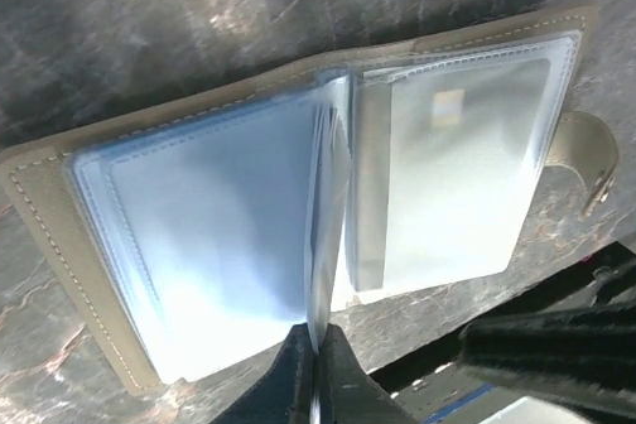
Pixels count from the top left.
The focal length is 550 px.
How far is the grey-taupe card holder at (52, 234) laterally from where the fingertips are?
2.6 inches to the left.
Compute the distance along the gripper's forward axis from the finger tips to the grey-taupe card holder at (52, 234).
0.5 inches.
